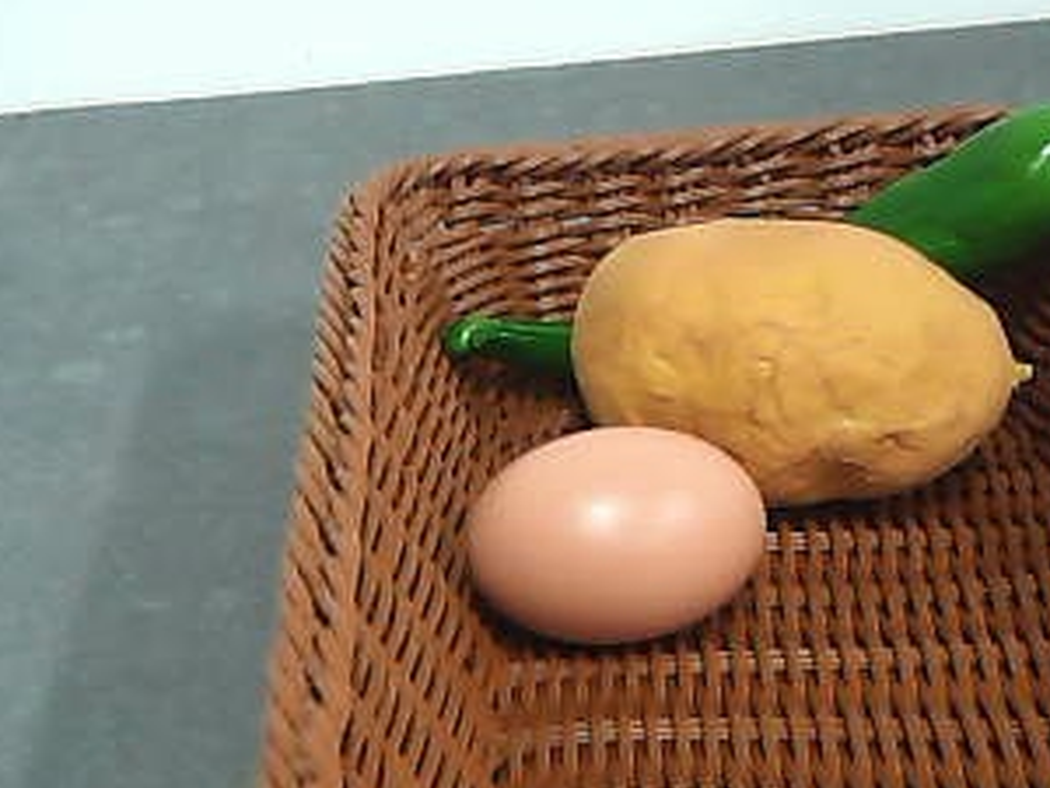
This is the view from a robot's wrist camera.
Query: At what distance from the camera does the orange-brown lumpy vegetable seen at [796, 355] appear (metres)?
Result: The depth is 0.33 metres.
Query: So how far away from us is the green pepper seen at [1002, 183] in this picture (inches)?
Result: The depth is 14 inches.
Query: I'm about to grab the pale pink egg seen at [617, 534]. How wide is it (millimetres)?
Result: It measures about 58 millimetres.
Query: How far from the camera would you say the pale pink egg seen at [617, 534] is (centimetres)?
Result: Approximately 30 centimetres.
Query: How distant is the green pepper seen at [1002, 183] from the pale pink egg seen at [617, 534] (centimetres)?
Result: That's roughly 14 centimetres.
